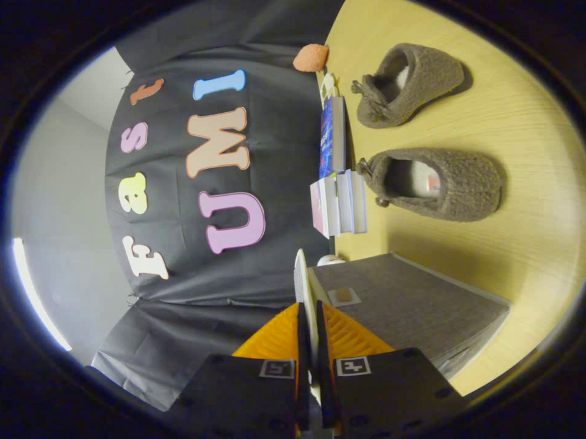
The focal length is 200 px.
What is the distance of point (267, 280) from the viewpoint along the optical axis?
3.128ft

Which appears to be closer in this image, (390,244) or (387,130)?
(387,130)

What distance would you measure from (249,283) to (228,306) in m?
0.188

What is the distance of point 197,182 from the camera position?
85.0 centimetres

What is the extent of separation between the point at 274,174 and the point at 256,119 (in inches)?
12.70

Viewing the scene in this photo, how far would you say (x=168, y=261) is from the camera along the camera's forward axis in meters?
0.906

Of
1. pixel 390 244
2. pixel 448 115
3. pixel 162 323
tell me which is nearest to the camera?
pixel 448 115

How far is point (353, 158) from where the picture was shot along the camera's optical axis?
0.490 metres

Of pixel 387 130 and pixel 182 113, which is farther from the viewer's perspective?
pixel 182 113

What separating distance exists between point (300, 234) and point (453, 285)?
0.771 meters

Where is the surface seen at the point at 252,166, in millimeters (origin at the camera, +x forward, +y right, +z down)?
(855, -184, -273)

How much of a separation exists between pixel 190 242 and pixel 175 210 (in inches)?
7.74

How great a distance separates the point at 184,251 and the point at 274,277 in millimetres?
488

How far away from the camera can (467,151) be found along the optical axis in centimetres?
14.2

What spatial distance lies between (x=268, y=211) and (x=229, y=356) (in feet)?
2.769

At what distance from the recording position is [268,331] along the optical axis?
95mm

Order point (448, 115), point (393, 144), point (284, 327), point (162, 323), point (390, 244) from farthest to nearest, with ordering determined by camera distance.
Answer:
1. point (162, 323)
2. point (390, 244)
3. point (393, 144)
4. point (448, 115)
5. point (284, 327)

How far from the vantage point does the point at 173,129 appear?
79.2 centimetres

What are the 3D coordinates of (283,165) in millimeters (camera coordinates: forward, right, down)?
(862, -45, -276)

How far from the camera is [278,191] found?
881 mm

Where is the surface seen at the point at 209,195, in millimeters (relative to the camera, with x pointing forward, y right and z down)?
(865, -389, -129)

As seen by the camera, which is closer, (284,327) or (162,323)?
(284,327)

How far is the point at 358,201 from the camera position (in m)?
0.454
